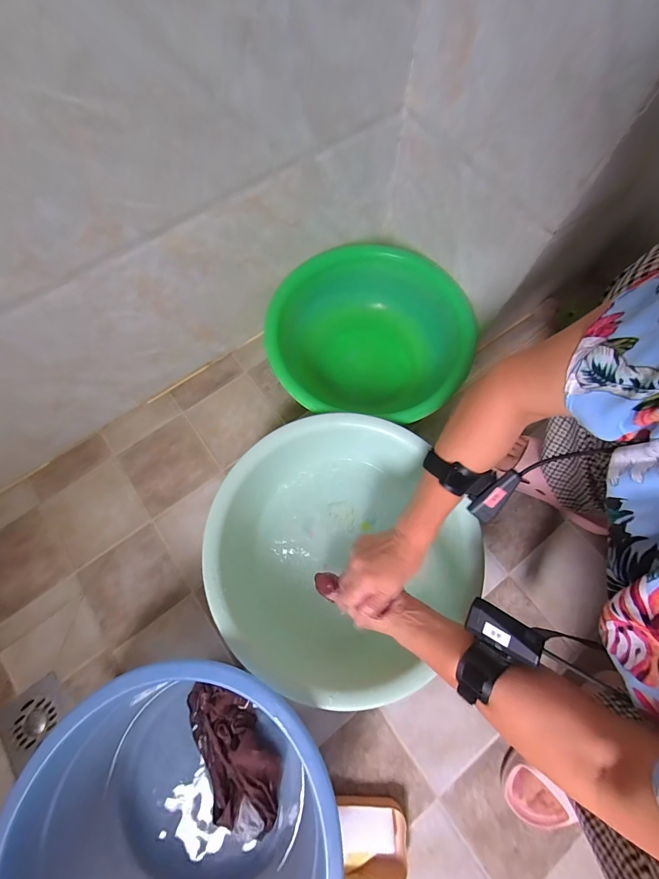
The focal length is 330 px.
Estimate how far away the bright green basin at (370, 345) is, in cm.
64.6
